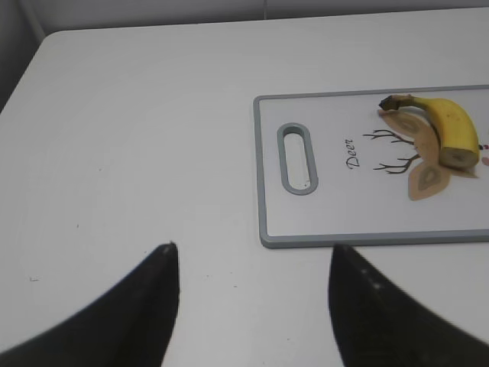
jaw tip to the white cutting board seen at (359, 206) distance ... 296 mm.
the printed tan deer drawing sideways correction ... 194 mm to the right.
the banana along-axis offset from the fingertips ... 318 mm.
the banana lateral displacement relative to the gripper ... 225 mm to the right.
the printed tan deer drawing approach depth from the fingertips ... 283 mm.
